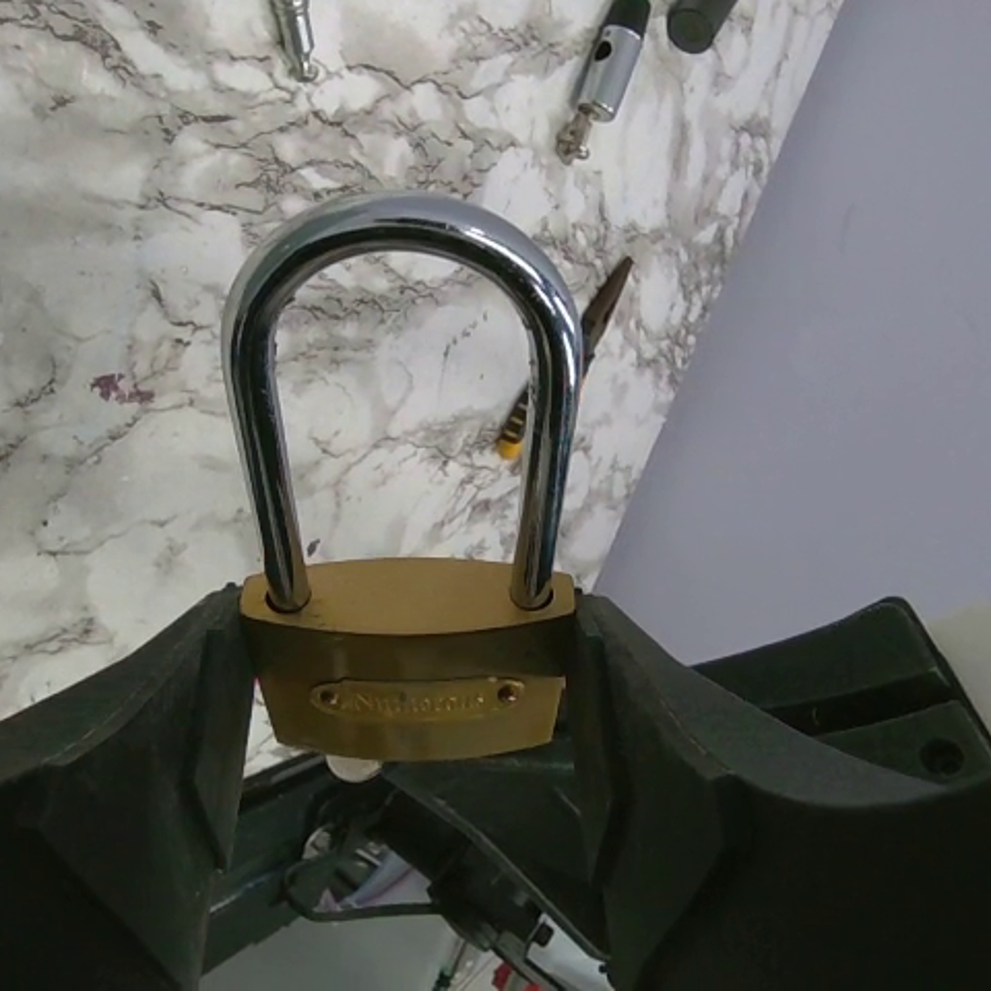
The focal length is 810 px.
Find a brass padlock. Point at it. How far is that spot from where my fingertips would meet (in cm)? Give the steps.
Where the fingertips would meet: pixel (412, 608), depth ≈ 14.9 cm
Brass padlock: pixel (397, 659), depth ≈ 12.9 cm
Forward = object depth - fingertip depth = 12.9 - 14.9 = -2.0 cm
Right of the fingertips ≈ -0.1 cm
Down from the fingertips ≈ 0.6 cm
Total distance = sqrt(forward^2 + right^2 + down^2) = sqrt((-2.0)^2 + (-0.1)^2 + 0.6^2) = 2.1 cm
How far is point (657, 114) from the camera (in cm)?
49.7
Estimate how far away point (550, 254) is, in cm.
46.4
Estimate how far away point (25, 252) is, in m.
0.228
